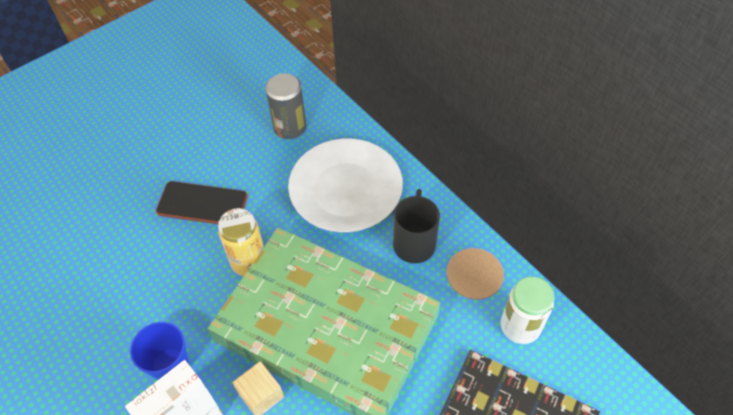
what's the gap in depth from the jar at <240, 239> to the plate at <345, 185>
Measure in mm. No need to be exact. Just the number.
200
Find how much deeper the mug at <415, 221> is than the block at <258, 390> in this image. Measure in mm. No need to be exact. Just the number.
191
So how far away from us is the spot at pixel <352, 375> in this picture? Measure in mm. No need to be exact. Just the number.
1035
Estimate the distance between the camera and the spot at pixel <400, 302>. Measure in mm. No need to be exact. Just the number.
1099
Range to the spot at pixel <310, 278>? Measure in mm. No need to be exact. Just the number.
1124
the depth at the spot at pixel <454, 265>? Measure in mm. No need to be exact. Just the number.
1192
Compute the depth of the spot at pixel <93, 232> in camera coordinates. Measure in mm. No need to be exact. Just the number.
1245
